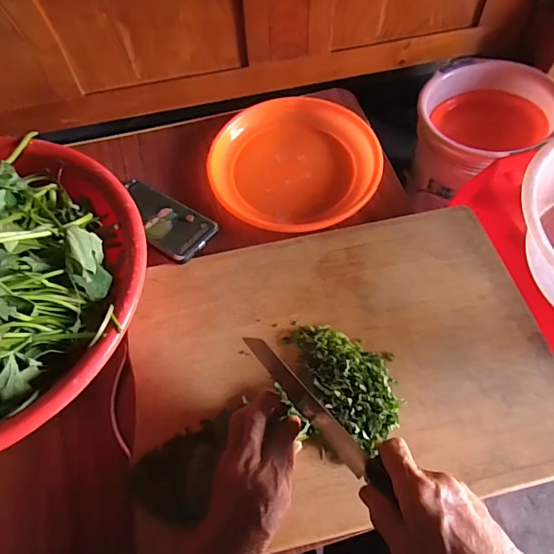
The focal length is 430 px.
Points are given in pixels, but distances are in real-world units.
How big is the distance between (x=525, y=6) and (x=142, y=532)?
1.211m

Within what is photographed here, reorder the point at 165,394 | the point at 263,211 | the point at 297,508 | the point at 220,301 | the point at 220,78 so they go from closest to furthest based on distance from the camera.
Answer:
the point at 297,508 < the point at 165,394 < the point at 220,301 < the point at 263,211 < the point at 220,78

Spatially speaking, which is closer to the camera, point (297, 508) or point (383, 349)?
point (297, 508)

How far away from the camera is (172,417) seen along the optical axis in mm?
428

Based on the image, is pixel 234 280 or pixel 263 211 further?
pixel 263 211

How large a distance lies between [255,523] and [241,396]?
123 mm

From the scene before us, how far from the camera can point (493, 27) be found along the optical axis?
0.979m

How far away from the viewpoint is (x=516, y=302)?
0.485 m

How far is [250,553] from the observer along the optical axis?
340 millimetres

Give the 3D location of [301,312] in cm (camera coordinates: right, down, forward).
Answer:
(2.8, 4.0, 48.0)

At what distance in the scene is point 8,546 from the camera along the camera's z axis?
0.387 metres

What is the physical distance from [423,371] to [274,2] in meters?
0.713

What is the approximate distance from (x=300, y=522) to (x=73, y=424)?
247 mm

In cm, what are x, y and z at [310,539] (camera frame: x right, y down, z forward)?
(3.0, 23.4, 38.4)

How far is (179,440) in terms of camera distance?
417 mm

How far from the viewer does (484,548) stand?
26.6 cm

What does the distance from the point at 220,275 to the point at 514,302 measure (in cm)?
33.8

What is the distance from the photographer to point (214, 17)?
792 mm

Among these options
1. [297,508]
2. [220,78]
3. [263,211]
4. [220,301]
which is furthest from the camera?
[220,78]

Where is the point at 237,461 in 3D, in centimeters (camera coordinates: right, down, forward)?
(-3.2, 15.2, 35.4)

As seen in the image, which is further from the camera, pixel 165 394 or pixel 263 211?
pixel 263 211

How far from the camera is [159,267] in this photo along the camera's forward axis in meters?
0.514

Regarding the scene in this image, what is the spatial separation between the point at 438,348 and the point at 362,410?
0.116m
